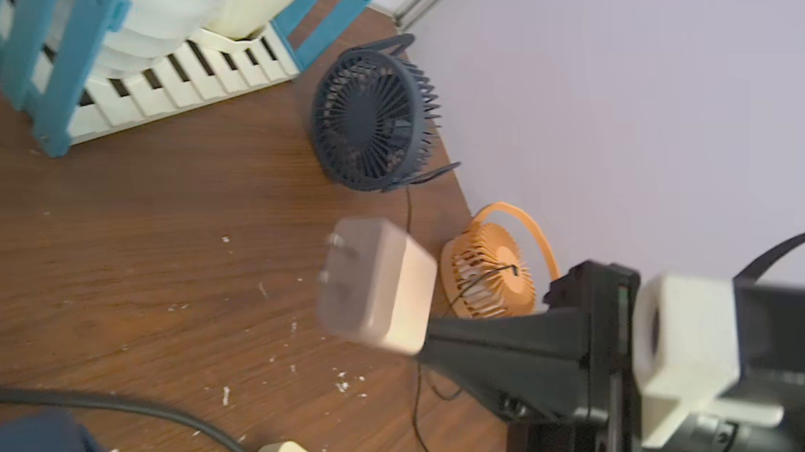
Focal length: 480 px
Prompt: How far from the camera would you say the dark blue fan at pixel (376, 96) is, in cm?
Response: 48.4 cm

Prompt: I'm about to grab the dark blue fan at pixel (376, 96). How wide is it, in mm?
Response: 140 mm

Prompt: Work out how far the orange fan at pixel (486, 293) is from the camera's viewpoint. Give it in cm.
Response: 59.6 cm

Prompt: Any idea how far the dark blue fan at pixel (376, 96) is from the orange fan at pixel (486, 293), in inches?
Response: 10.4 in

